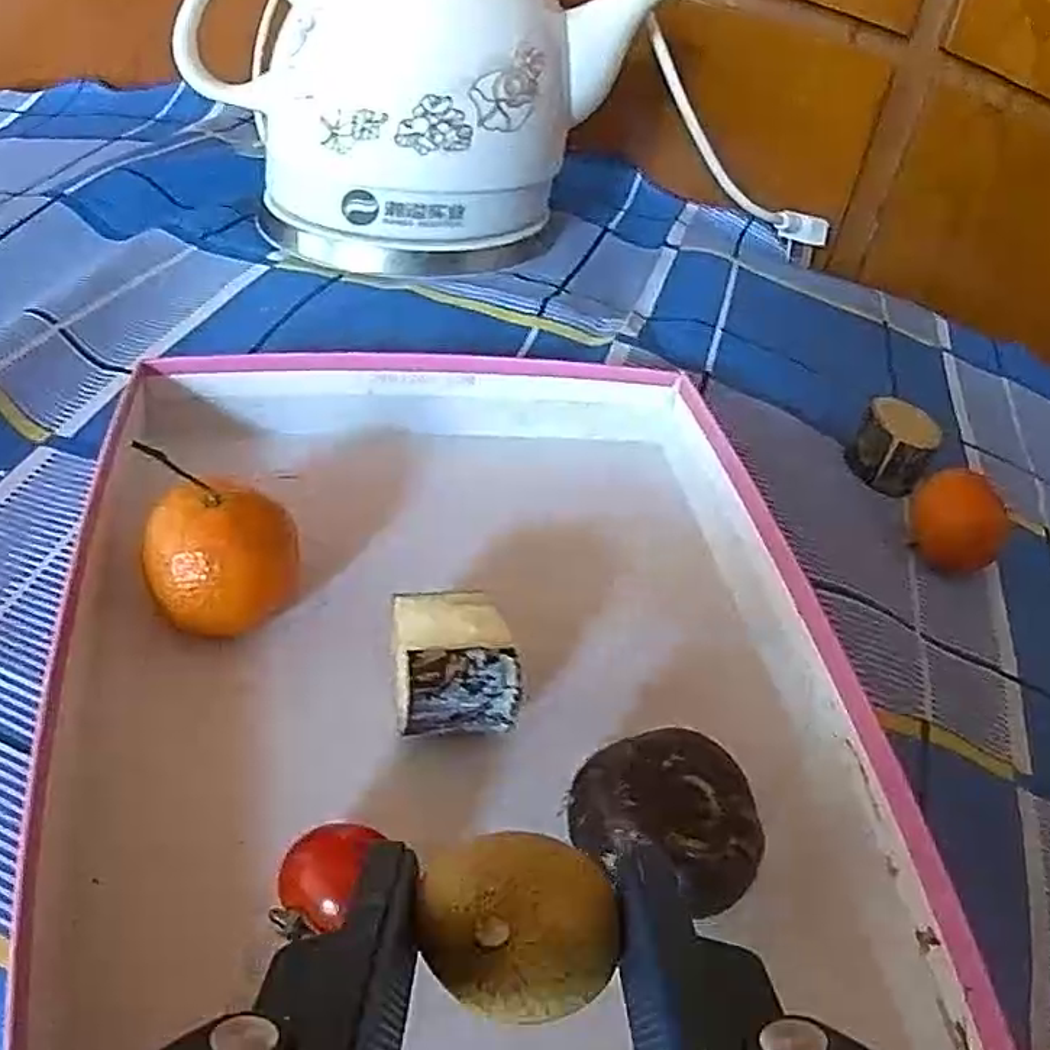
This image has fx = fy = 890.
Hit the pink-rimmed white tray located at 713,591 from its left side, as seen in the image: would it move toward the picture's middle? -> no
With zero at the image's left edge, would a horizontal ruler reading at the mandarin located at 220,559 exceed one at the round brownish-yellow fruit located at 514,929? -> no
If the camera moved only as far as the dark brown fruit located at 671,807 is away, would it still fall short of the white ceramic kettle located at 425,89? -> yes
To crop the cut dark-skinned chunk located at 455,669 out of this picture while leaving the dark brown fruit located at 671,807 in, which edge, left or right, should the crop come from? -> left
Viewing this photo on a small screen that starts at the top and scrolls down, which of the small red fruit located at 326,869 or the mandarin located at 220,559 comes into view first? -> the mandarin
In a depth map from this camera where larger values mean farther, would the white ceramic kettle located at 425,89 have a larger value than the dark brown fruit located at 671,807? -> yes
